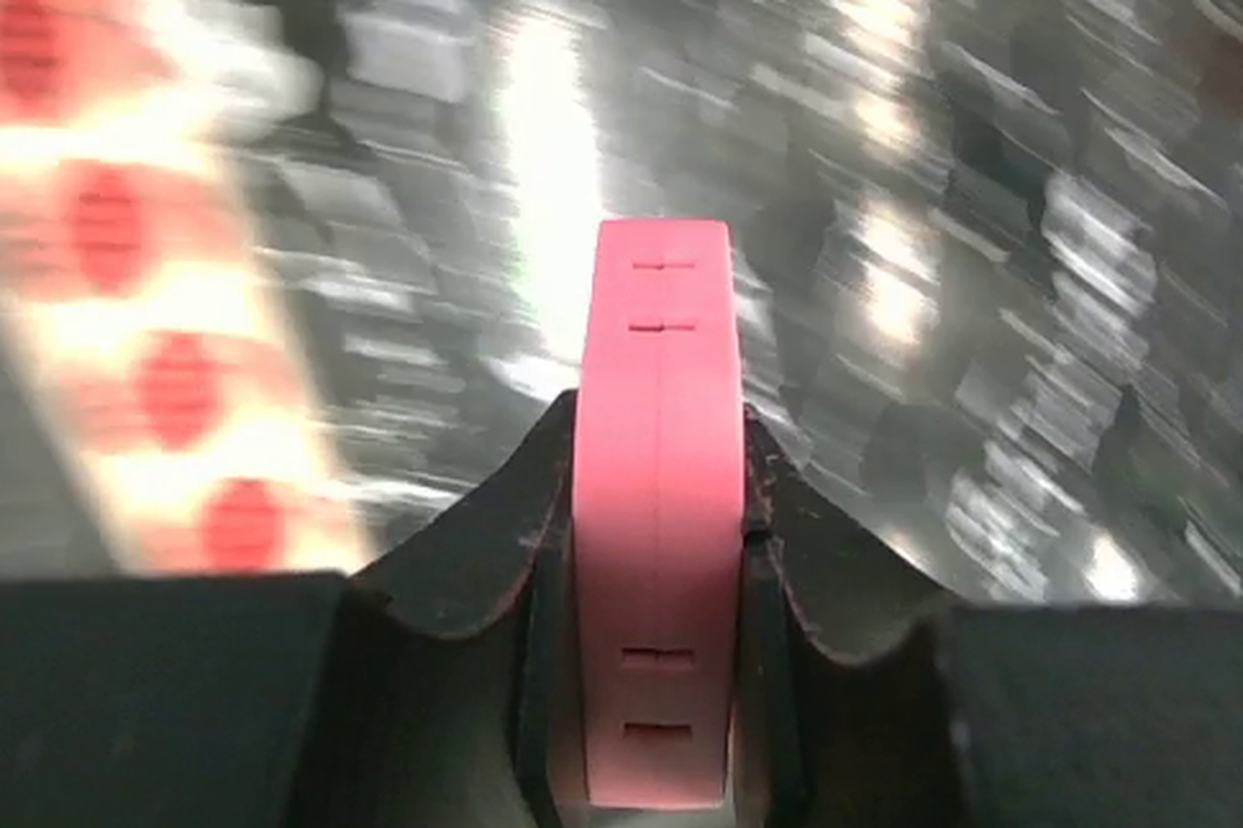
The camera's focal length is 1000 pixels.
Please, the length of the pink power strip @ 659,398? Around 71 millimeters long.
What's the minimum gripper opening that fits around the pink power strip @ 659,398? It measures about 17 millimeters.
